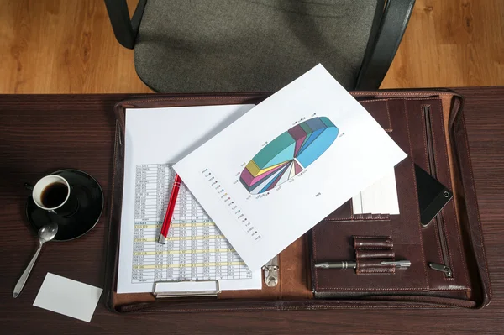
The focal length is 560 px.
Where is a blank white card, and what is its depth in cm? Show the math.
Pixel: (68, 297)
Edge pixels: (39, 290), (97, 304)
Size in pixels = sqrt((97 - 39)^2 + (304 - 290)^2) = 60 px
Real size ≈ 8.9 cm
Distance = focal length * real size / size in pixels = 560 * 8.9 / 60 = 83.1 cm
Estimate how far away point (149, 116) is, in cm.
91.5
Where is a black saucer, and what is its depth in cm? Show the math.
Pixel: (82, 213)
Edge pixels: (35, 232), (100, 186)
Size in pixels = sqrt((100 - 35)^2 + (232 - 186)^2) = 80 px
Real size ≈ 12.3 cm
Distance = focal length * real size / size in pixels = 560 * 12.3 / 80 = 86.1 cm
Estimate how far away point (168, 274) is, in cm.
83.9
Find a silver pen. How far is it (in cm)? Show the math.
Pixel: (354, 264)
Edge pixels: (315, 265), (411, 263)
Size in pixels = sqrt((411 - 315)^2 + (265 - 263)^2) = 96 px
Real size ≈ 14.0 cm
Distance = focal length * real size / size in pixels = 560 * 14.0 / 96 = 81.7 cm
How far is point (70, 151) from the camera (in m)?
0.919
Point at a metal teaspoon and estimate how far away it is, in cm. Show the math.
Pixel: (43, 238)
Edge pixels: (13, 296), (53, 222)
Size in pixels = sqrt((53 - 13)^2 + (296 - 222)^2) = 84 px
Real size ≈ 12.7 cm
Distance = focal length * real size / size in pixels = 560 * 12.7 / 84 = 84.7 cm
